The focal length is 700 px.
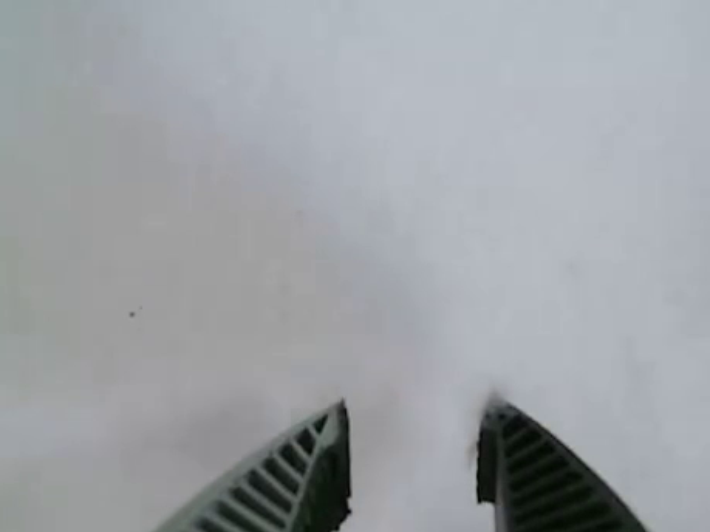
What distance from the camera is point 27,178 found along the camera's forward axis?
15.0cm

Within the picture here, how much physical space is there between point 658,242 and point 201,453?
0.112 meters

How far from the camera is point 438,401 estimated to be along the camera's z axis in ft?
0.501

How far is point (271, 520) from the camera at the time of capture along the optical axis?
3.93 inches

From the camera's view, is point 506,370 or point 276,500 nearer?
point 276,500

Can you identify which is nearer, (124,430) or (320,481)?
(320,481)

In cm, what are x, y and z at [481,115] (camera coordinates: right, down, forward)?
(2.8, -3.3, 15.5)

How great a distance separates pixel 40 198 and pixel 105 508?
0.217ft

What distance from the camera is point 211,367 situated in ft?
0.494

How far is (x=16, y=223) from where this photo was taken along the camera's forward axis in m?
0.150

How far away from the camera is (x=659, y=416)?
15.5 centimetres

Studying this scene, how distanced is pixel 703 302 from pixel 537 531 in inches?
3.51

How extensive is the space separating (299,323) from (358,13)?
0.069m

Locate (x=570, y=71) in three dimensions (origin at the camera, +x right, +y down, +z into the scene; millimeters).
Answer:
(48, -44, 156)

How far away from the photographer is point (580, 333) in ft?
0.509

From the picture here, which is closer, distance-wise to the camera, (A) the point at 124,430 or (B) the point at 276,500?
(B) the point at 276,500

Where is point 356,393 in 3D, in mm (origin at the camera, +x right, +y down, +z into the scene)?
(0, 28, 151)

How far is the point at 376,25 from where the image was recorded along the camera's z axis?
0.154 metres

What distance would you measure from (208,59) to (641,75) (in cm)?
9.6

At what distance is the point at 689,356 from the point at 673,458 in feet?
0.077

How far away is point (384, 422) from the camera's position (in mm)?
152
